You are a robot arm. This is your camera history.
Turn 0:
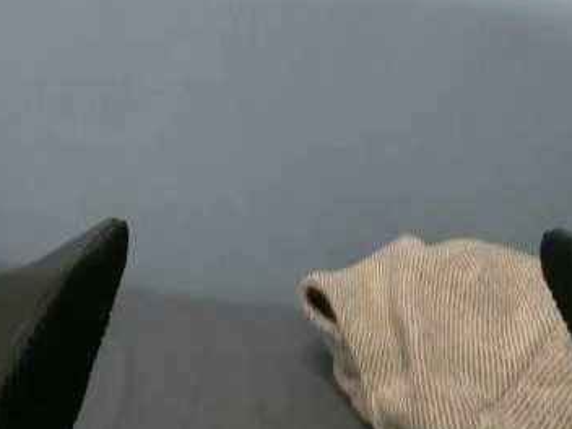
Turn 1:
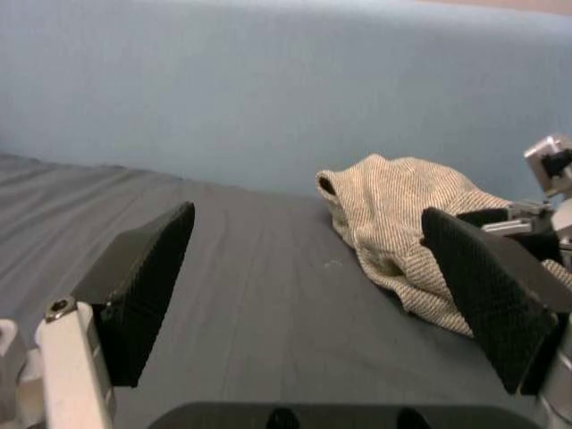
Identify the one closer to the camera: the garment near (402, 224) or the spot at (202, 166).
The garment near (402, 224)

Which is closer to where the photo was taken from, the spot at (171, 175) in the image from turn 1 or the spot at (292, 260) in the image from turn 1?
The spot at (292, 260) in the image from turn 1

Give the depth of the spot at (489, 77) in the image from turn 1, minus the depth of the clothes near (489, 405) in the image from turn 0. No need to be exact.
246 millimetres

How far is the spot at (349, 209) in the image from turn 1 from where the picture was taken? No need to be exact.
507 millimetres

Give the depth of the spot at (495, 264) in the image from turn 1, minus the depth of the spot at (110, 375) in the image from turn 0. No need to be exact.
-444 millimetres

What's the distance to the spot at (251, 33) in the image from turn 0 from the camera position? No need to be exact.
681 millimetres

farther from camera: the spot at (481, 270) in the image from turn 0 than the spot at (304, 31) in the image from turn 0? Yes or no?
No

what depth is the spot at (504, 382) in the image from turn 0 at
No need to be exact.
432 millimetres

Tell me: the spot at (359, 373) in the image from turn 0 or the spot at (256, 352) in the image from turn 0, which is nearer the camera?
The spot at (359, 373) in the image from turn 0

